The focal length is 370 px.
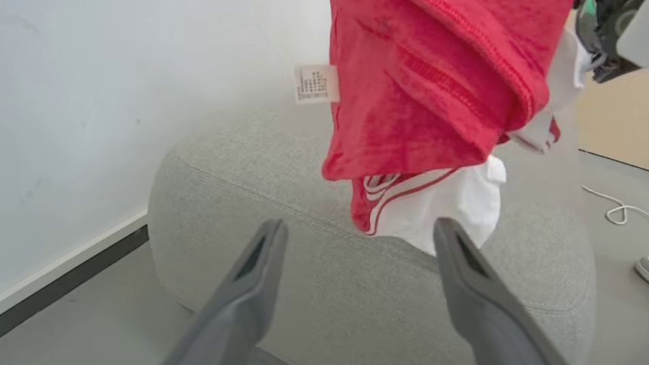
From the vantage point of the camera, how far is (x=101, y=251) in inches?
26.91

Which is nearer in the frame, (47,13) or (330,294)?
(330,294)

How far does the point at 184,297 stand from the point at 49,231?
27.0cm

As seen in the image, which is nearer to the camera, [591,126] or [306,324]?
[306,324]

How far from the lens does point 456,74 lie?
0.16 meters

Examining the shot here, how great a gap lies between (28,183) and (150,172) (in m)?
0.21

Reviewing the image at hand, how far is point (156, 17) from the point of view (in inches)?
25.18

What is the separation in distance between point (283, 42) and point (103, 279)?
0.68 m

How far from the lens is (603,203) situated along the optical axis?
1100 mm

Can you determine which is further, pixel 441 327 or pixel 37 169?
pixel 37 169

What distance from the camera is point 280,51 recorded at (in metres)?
0.97

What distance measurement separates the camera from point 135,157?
2.279ft

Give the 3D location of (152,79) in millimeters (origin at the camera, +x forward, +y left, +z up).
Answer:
(673, 302, 181)

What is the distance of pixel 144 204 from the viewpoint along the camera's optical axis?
29.47 inches

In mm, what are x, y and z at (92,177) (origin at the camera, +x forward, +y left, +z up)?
(633, 386, 8)

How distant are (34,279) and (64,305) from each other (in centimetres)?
7.4

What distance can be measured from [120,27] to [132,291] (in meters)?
0.45

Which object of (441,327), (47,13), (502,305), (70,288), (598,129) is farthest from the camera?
(598,129)

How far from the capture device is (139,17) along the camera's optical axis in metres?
0.61

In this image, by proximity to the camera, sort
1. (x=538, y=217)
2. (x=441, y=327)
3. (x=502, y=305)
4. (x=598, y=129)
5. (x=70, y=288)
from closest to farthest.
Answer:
(x=502, y=305) → (x=441, y=327) → (x=538, y=217) → (x=70, y=288) → (x=598, y=129)

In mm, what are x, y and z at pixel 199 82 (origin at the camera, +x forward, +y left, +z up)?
(769, 251, 203)

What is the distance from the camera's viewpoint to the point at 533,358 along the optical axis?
0.06 metres

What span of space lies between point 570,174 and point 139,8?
70.1cm
